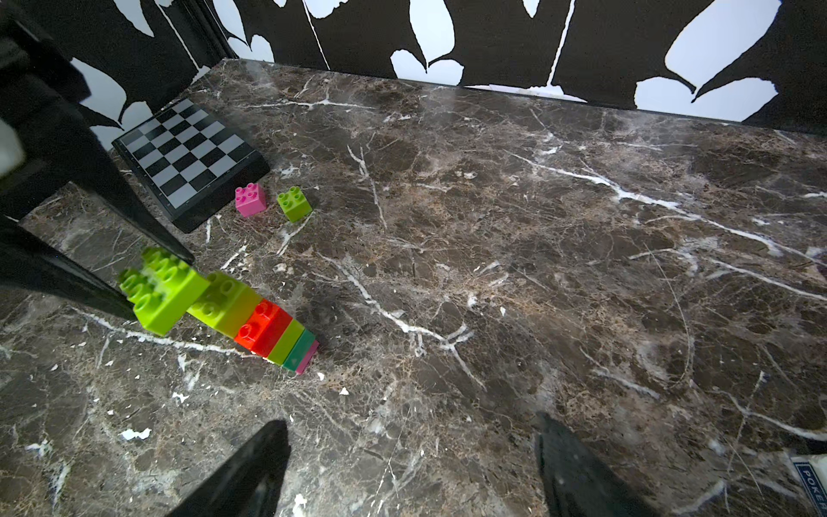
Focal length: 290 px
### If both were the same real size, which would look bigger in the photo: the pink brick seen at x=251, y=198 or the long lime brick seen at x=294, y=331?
the long lime brick

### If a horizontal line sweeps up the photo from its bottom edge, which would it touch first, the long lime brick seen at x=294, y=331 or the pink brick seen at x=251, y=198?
the long lime brick

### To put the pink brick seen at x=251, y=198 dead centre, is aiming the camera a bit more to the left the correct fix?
yes

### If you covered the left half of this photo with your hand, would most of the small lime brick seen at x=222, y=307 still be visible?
no

